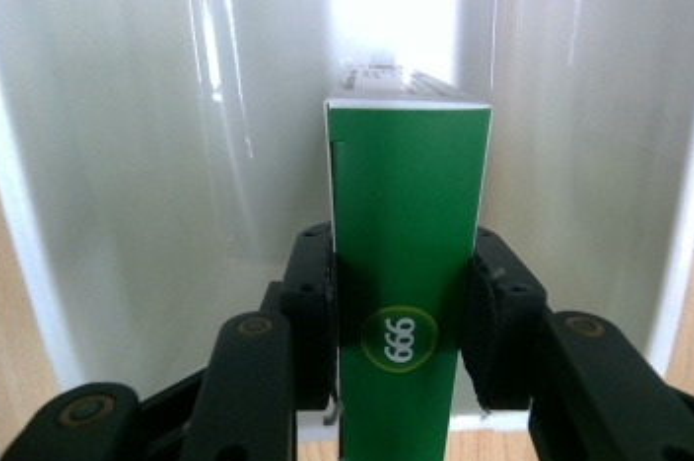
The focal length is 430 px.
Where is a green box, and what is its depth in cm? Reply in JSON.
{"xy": [405, 123], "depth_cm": 7.7}
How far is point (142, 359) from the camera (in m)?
0.15
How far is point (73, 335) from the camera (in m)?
0.12
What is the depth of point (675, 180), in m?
0.11
